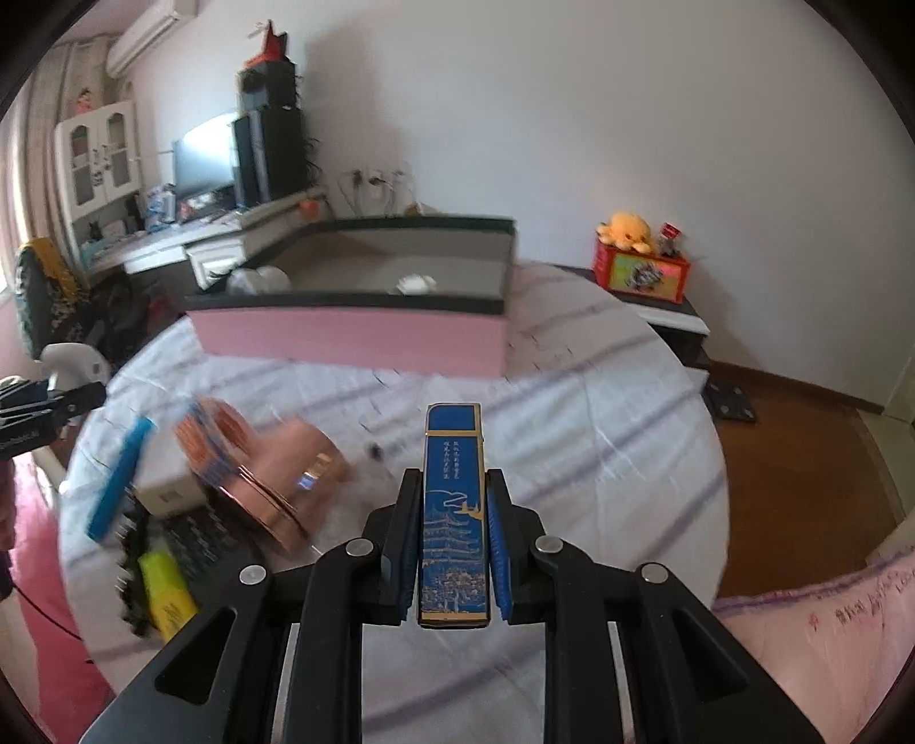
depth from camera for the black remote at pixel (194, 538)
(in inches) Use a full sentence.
The distance from the camera to the black remote at pixel (194, 538) is 4.9 in.
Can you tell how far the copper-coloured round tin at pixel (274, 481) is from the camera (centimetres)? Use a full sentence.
Relative to the camera, the copper-coloured round tin at pixel (274, 481) sits at a depth of 13.0 cm.
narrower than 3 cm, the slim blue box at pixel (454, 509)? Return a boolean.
True
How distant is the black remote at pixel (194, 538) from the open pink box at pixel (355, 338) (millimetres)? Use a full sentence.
The 3D distance between the open pink box at pixel (355, 338) and the black remote at pixel (194, 538) comes to 162 mm.
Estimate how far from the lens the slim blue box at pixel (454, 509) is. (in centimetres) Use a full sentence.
Seen from the camera, the slim blue box at pixel (454, 509) lies at a depth of 9.1 cm.
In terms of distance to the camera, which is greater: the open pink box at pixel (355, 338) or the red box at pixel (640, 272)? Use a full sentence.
Of the open pink box at pixel (355, 338) and the red box at pixel (640, 272), the one with the larger depth is the red box.
